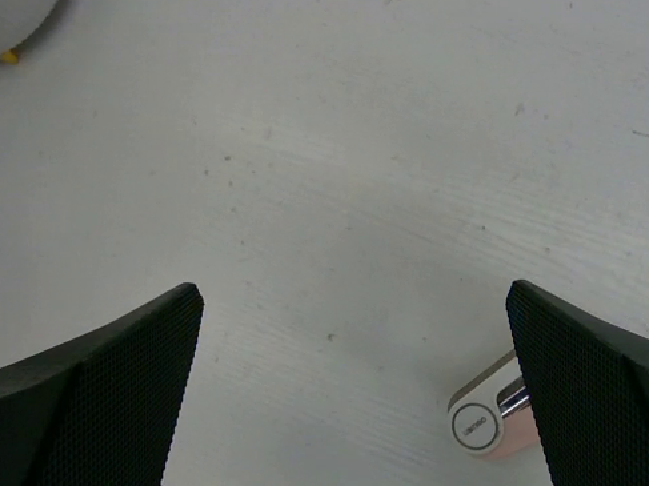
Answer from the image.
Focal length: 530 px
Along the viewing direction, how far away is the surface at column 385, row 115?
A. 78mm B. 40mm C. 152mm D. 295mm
D
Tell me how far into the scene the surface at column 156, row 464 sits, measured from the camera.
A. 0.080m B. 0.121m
B
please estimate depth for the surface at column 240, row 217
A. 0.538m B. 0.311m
B
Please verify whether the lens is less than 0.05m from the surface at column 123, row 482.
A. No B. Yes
A
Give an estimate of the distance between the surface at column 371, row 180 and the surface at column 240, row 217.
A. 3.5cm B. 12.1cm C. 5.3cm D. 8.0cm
D
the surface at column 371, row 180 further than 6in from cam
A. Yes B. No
A
